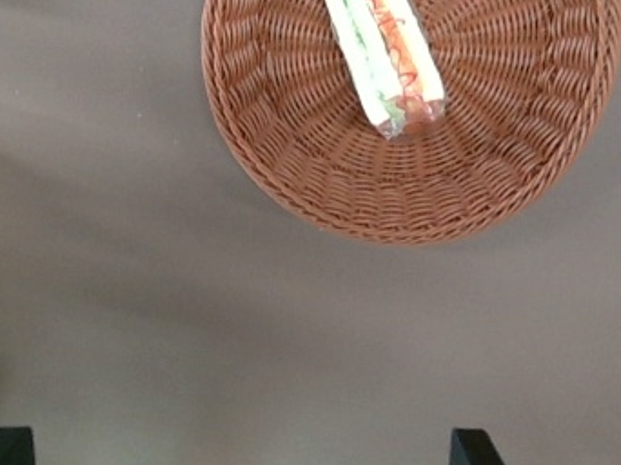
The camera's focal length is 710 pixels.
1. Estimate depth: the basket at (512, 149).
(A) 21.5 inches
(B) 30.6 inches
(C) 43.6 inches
A
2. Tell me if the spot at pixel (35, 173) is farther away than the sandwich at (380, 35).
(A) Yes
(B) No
A
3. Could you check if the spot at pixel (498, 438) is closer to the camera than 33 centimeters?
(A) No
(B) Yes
A
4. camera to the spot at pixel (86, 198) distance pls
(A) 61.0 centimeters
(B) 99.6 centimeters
A
